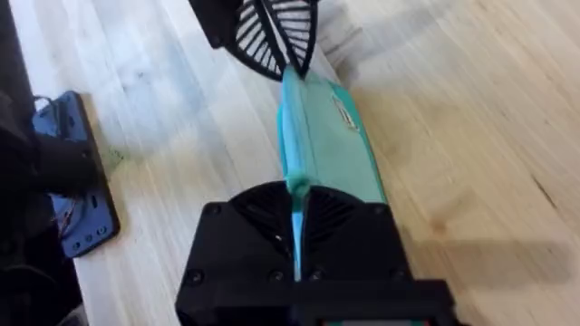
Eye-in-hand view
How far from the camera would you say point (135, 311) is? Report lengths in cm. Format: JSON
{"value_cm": 34}

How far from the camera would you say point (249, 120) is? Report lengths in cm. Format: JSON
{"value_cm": 35}

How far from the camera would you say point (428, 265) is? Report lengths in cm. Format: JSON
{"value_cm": 28}

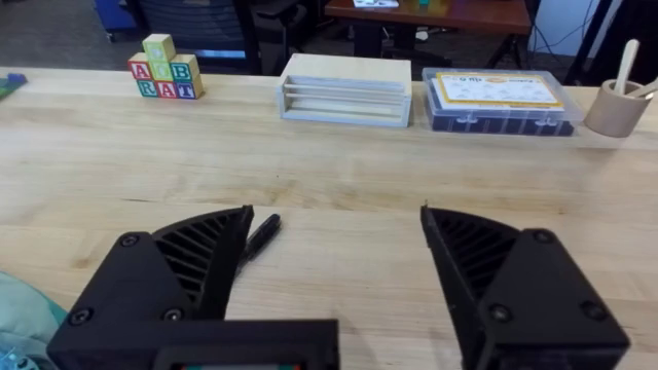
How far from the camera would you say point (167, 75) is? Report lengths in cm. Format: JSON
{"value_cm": 56}

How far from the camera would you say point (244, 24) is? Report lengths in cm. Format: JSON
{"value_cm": 134}

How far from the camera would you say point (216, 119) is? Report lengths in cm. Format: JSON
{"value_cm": 54}

